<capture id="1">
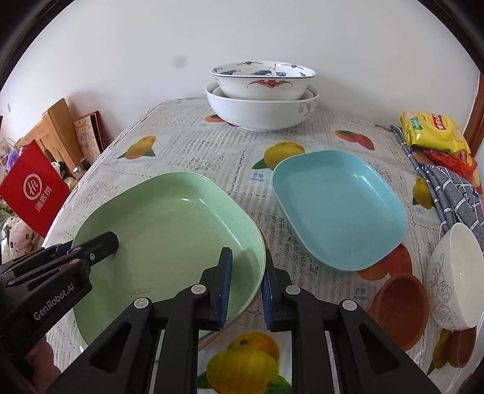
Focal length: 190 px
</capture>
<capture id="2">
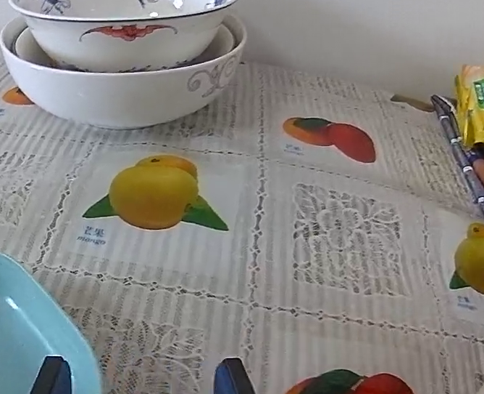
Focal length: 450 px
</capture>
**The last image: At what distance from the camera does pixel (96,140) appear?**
Its depth is about 32.2 cm.

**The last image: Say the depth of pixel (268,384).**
Maybe 20.8 cm.

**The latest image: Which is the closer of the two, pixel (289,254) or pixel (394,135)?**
Pixel (289,254), I think.

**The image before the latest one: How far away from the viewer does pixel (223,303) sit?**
Roughly 7.3 cm from the viewpoint.

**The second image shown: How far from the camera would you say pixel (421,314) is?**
It's roughly 25.7 cm from the lens.

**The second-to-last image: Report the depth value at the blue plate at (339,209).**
Roughly 18.8 cm.

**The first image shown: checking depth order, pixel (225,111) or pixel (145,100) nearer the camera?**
Pixel (225,111) is closer.

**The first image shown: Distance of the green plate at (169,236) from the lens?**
About 15.0 cm from the camera.

